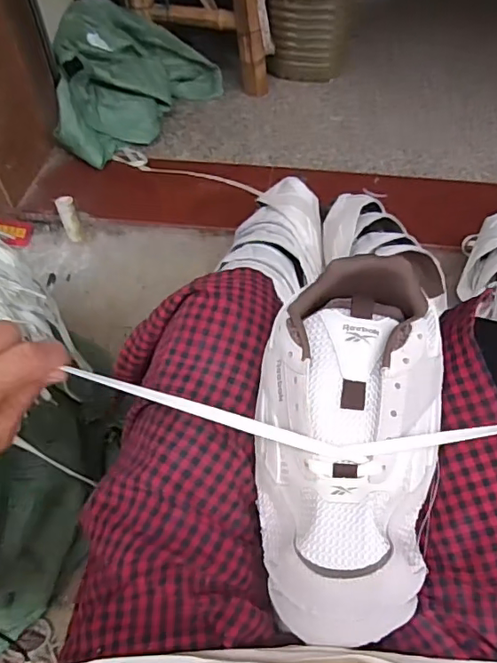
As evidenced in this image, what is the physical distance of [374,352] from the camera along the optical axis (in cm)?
34.3

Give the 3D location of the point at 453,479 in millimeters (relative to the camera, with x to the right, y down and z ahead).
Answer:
(143, 103, 347)

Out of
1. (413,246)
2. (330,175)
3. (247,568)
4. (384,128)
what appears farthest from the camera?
(384,128)

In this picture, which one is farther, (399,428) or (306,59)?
(306,59)

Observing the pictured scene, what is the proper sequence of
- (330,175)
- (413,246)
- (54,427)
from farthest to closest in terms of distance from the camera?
(330,175)
(413,246)
(54,427)

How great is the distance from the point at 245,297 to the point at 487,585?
269 mm

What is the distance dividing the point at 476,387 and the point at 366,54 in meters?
1.369

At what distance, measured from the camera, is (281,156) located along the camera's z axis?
3.865 feet

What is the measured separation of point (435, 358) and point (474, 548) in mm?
130

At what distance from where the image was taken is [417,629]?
324 mm

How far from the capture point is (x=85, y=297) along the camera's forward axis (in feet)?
3.301

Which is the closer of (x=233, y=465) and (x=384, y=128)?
(x=233, y=465)

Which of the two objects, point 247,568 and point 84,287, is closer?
point 247,568

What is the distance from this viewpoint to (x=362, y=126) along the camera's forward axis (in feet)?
4.129

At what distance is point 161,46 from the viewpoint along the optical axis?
51.44 inches

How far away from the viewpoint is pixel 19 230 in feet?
3.538

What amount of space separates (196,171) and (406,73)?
66.5 centimetres

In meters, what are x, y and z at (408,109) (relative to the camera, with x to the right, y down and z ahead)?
(0.381, -0.515, 1.300)

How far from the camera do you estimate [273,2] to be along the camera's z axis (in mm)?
1283

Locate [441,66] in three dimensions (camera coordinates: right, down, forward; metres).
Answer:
(0.503, -0.676, 1.434)

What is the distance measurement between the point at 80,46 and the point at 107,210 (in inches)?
14.68

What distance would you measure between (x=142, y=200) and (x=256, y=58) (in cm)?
46.4

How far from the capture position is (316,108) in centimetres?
130.9
